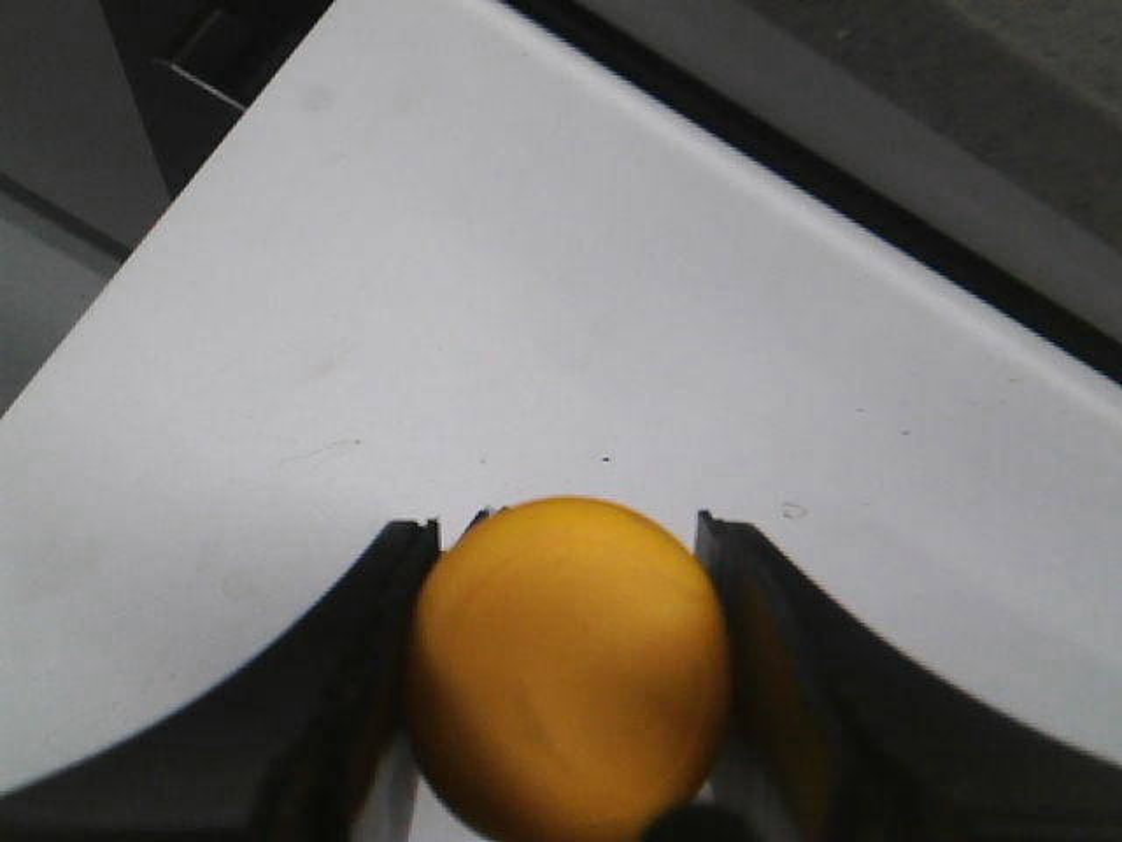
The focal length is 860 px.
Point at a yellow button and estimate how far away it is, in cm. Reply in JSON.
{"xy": [567, 692], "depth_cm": 9.6}
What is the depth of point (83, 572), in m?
0.24
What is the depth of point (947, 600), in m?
0.30
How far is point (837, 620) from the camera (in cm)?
9.2
